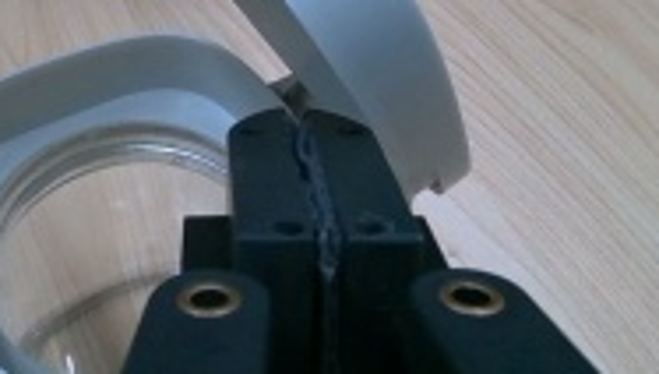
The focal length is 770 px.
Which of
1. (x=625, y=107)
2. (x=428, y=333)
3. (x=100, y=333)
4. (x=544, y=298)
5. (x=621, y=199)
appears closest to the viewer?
(x=428, y=333)

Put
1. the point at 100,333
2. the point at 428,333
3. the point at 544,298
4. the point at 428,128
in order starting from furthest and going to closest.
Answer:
the point at 544,298
the point at 100,333
the point at 428,128
the point at 428,333

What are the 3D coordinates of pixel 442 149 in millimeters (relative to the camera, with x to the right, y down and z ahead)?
(18, -6, 126)

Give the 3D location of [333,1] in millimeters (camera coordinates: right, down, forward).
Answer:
(0, -23, 94)

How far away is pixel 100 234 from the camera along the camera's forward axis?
0.828 ft

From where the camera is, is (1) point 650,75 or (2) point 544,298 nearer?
(2) point 544,298

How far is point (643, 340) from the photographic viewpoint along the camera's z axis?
26.2 centimetres

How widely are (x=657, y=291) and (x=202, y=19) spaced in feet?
0.648

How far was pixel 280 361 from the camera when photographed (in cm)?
8.1

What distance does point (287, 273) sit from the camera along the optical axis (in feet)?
0.267

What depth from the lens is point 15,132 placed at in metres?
0.161

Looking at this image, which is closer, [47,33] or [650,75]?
[47,33]

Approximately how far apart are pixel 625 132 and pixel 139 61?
21.4cm

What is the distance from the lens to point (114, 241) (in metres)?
0.251

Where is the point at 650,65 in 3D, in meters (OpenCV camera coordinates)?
(0.134, -0.052, 0.338)

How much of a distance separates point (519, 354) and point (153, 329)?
1.22 inches

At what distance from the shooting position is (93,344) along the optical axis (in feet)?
0.755

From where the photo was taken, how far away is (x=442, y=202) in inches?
11.02

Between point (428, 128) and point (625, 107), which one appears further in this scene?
point (625, 107)

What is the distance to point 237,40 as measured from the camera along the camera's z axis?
313 millimetres

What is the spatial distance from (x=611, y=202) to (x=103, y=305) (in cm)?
18.3

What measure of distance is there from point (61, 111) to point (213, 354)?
11.7 centimetres

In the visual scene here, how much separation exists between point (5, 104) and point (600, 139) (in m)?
0.231
